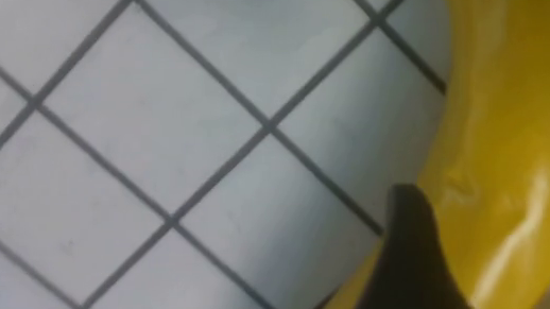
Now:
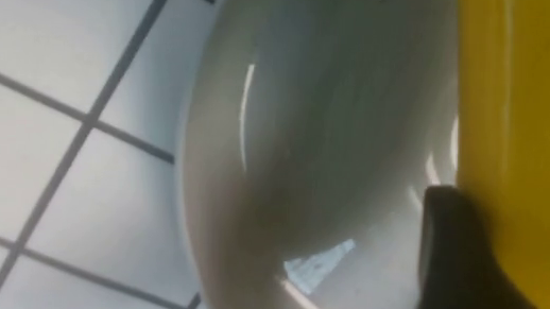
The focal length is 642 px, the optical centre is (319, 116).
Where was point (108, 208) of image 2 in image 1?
out of view
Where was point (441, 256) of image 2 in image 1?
on the gripper
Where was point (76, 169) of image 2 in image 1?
out of view
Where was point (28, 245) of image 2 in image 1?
out of view
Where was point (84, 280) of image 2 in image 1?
out of view
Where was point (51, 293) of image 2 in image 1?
out of view
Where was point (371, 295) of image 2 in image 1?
out of view
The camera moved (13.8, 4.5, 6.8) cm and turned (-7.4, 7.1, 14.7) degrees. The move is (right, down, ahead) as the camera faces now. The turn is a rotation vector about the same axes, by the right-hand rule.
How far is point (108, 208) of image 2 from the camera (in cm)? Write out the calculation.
Same point in image 1: out of view, so can't triangulate
Estimated depth: about 16.4 cm
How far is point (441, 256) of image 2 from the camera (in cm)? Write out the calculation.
Same point in image 1: it moves with the camera, so can't triangulate
Estimated depth: about 8.9 cm
